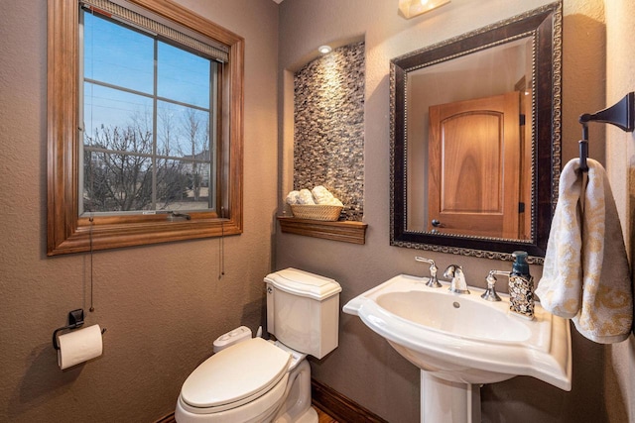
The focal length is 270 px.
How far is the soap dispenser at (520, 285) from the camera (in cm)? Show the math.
Edges: (519, 251), (522, 315)
Actual size ~ 20.8 cm
Size in pixels = sqrt((522 - 519)**2 + (315 - 251)**2) = 64 px
Depth = focal length * actual size / size in pixels = 270 * 20.8 / 64 = 87.8 cm
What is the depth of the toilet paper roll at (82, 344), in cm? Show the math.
Edges: (57, 353), (102, 338)
Actual size ~ 18.9 cm
Size in pixels = sqrt((102 - 57)**2 + (353 - 338)**2) = 47 px
Depth = focal length * actual size / size in pixels = 270 * 18.9 / 47 = 108.6 cm
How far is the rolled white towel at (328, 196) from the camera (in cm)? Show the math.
Edges: (311, 189), (343, 206)
Actual size ~ 21.6 cm
Size in pixels = sqrt((343 - 311)**2 + (206 - 189)**2) = 36 px
Depth = focal length * actual size / size in pixels = 270 * 21.6 / 36 = 162.0 cm
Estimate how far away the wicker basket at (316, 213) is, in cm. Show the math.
Edges: (290, 208), (342, 210)
Actual size ~ 30.4 cm
Size in pixels = sqrt((342 - 290)**2 + (210 - 208)**2) = 52 px
Depth = focal length * actual size / size in pixels = 270 * 30.4 / 52 = 157.8 cm
